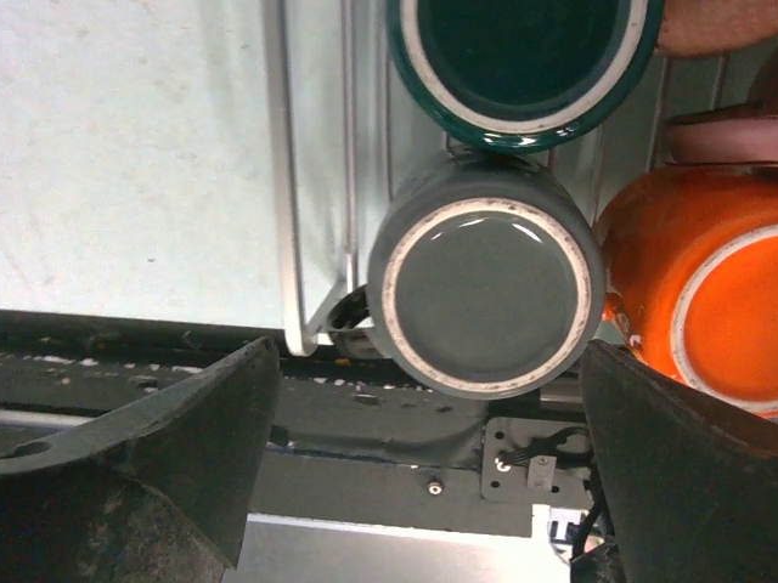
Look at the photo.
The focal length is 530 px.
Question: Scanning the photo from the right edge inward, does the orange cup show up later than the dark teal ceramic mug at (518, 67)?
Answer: no

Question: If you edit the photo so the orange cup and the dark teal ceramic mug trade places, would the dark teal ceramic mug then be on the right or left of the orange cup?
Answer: right

